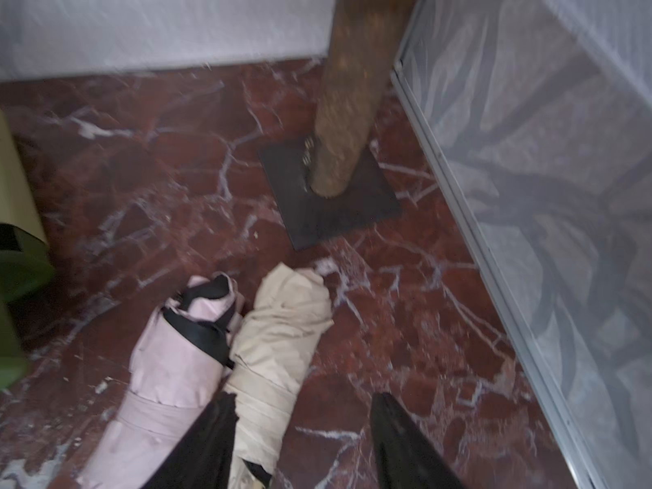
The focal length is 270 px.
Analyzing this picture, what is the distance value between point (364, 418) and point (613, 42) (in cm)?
37.5

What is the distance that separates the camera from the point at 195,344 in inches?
8.00

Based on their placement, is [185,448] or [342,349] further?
[342,349]

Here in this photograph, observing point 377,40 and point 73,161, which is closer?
point 377,40

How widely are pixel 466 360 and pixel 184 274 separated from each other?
30.7 centimetres

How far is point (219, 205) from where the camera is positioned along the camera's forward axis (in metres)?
0.319

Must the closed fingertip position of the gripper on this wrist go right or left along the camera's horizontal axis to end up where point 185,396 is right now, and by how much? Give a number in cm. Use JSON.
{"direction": "left", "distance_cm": 9.7}

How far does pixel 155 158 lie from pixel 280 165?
159 millimetres

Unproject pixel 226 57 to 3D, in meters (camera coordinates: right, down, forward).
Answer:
(-0.157, -0.274, 0.420)

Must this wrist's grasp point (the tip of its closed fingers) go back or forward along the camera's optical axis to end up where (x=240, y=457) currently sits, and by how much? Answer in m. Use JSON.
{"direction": "forward", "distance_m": 0.096}

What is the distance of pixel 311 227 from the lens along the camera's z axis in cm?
32.3

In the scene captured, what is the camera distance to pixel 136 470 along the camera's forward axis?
175 millimetres

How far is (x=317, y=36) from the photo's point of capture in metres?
0.461

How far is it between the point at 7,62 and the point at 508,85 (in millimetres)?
673

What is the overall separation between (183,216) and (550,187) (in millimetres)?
412

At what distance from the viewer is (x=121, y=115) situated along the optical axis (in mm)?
346

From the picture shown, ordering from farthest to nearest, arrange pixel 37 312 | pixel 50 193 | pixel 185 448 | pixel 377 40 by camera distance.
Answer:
1. pixel 50 193
2. pixel 37 312
3. pixel 377 40
4. pixel 185 448

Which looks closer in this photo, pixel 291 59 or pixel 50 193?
pixel 50 193

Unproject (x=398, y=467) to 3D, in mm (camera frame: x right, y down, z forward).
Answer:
(18, 54, 73)

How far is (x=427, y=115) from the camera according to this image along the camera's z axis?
0.492 meters

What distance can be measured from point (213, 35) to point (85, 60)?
192mm

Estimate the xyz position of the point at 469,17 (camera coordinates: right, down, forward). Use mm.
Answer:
(188, -281, 385)

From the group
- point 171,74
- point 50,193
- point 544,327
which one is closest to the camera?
point 50,193

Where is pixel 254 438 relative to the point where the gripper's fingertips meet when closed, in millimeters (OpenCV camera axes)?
(-45, 80, 99)

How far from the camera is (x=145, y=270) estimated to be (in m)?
0.276

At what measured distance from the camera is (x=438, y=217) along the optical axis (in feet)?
1.181

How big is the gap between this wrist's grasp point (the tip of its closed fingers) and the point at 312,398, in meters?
0.185
